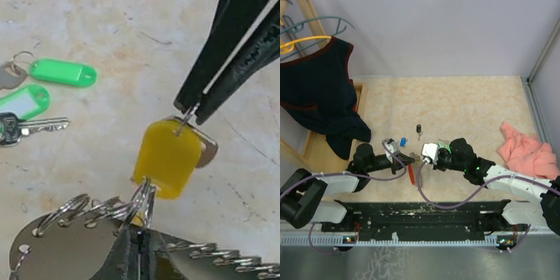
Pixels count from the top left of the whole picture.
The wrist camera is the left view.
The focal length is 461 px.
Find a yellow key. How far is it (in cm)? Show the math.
Pixel: (168, 159)
Opposite edges: (143, 140), (191, 173)
Size in pixels = √((191 - 143)² + (173 - 140)²) = 58 px
Actual size ≈ 2.1 cm
Distance = focal length · actual size / size in pixels = 461 · 2.1 / 58 = 16.7 cm
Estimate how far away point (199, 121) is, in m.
0.156
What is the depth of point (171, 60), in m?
0.344
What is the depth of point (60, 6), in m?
0.373
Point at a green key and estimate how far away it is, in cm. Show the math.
Pixel: (56, 75)
Opposite edges: (29, 67), (96, 78)
Size in pixels = √((96 - 29)² + (78 - 67)²) = 68 px
Actual size ≈ 4.8 cm
Distance = focal length · actual size / size in pixels = 461 · 4.8 / 68 = 32.5 cm
